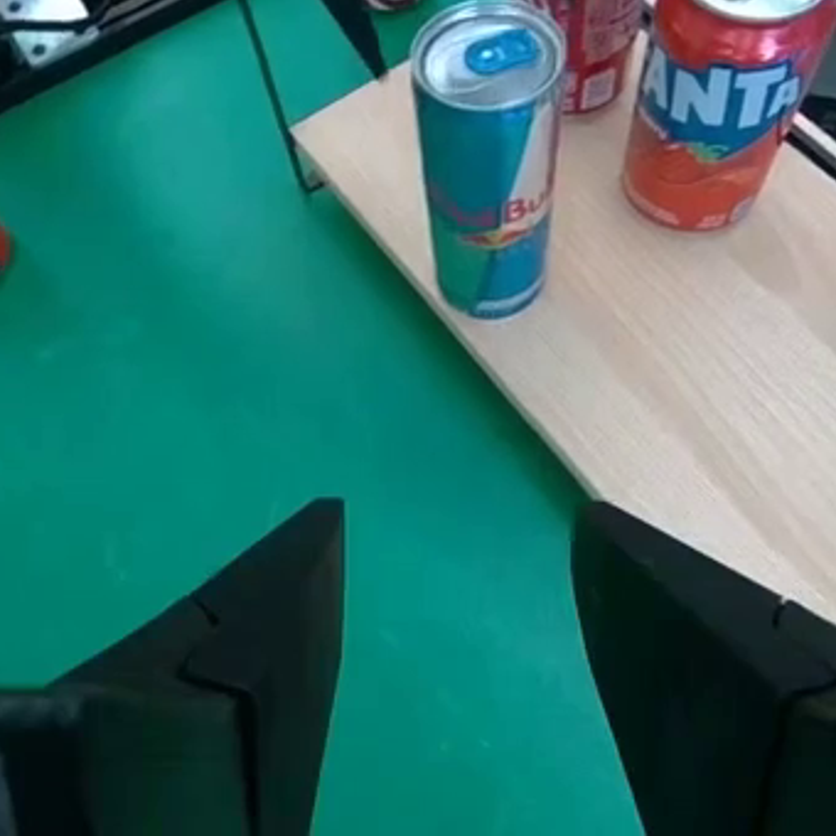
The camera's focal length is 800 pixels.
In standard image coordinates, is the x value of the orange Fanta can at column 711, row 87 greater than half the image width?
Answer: yes
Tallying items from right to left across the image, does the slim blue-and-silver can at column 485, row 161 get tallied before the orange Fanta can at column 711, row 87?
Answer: no
